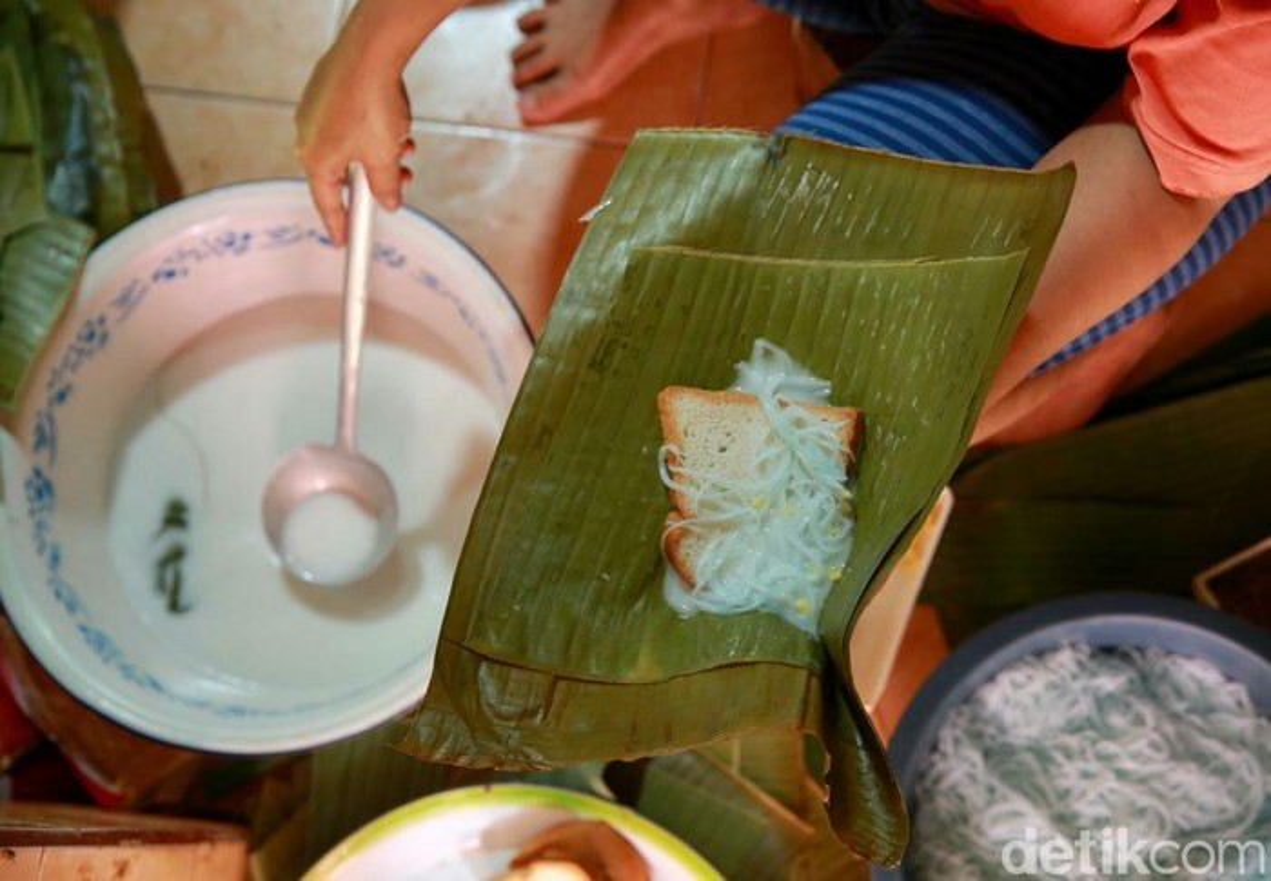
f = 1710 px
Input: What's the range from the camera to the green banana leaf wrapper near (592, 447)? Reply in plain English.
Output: The camera is 87.5 cm from the green banana leaf wrapper near (592, 447).
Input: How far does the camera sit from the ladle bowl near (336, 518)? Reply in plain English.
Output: I'd say 114.7 cm.
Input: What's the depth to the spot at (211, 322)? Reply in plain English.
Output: Maybe 122.1 cm.
